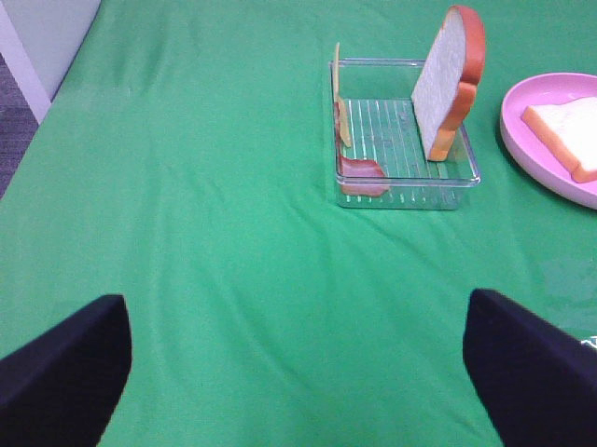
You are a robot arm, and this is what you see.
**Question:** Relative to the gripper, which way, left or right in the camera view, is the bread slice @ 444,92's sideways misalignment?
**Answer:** right

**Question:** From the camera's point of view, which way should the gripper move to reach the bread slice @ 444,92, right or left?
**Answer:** right

